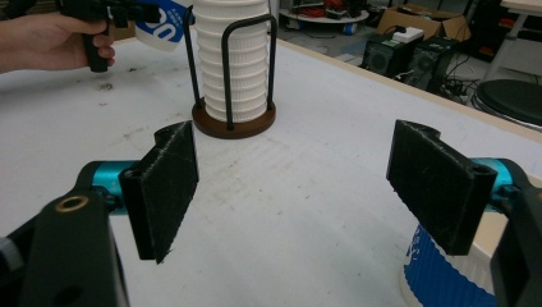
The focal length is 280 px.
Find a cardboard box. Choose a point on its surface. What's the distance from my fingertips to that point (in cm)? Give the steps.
Where the fingertips would meet: pixel (292, 169), depth ≈ 11.2 cm
Cardboard box: pixel (445, 23), depth ≈ 207.2 cm
Ahead = object depth - fingertip depth = 207.2 - 11.2 = 196.0 cm
Right of the fingertips ≈ 130.4 cm
Down from the fingertips ≈ -97.8 cm
Distance = √(ahead² + right² + down²) = √(196.0² + 130.4² + (-97.8)²) = 254.9 cm
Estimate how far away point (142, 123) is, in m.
0.346
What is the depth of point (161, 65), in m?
0.483
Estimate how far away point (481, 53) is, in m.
2.286
